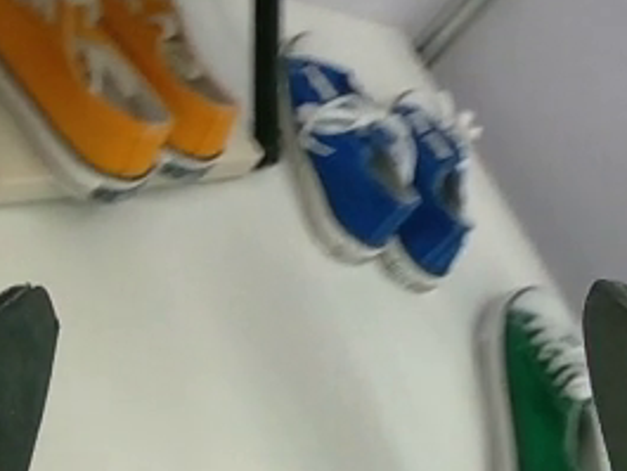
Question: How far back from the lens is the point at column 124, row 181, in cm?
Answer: ~56.8 cm

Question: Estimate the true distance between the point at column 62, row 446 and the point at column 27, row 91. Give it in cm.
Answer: ~21.6 cm

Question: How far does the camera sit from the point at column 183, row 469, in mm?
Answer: ~536 mm

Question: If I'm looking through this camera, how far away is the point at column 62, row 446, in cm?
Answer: ~49.8 cm

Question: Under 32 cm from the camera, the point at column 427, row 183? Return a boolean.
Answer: false

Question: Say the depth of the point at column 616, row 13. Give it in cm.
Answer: ~95.5 cm

